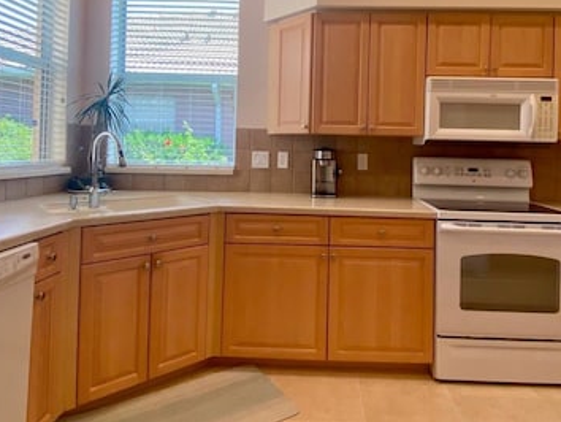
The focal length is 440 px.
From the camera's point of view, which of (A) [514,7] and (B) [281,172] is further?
(B) [281,172]

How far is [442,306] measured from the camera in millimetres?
2415

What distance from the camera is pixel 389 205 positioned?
2.57 meters

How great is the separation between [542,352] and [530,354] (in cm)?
7

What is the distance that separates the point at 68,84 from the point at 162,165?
819 millimetres

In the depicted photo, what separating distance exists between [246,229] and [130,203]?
75 cm

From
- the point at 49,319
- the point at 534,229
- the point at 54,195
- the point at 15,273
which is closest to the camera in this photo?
the point at 15,273

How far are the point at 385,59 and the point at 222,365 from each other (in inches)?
79.9

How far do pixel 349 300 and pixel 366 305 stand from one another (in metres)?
0.10

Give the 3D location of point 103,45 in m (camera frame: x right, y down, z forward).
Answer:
(-1.26, -1.20, 3.07)

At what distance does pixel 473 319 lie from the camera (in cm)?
241

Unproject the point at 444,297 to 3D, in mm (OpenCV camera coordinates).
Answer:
(891, 447, 2407)

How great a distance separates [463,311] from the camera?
241cm

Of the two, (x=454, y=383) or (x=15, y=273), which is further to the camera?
(x=454, y=383)

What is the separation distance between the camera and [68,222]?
6.37ft

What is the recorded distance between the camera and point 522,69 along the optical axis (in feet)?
8.08

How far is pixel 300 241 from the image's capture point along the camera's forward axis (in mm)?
2494

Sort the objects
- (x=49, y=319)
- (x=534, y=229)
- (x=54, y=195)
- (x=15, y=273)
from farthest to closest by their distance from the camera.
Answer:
(x=54, y=195) → (x=534, y=229) → (x=49, y=319) → (x=15, y=273)

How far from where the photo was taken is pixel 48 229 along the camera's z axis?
1814 millimetres

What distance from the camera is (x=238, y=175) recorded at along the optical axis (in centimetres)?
312

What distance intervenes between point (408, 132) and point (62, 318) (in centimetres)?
203

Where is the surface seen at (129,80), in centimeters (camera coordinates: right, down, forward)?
(-108, -95, 311)

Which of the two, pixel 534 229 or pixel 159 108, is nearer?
pixel 534 229
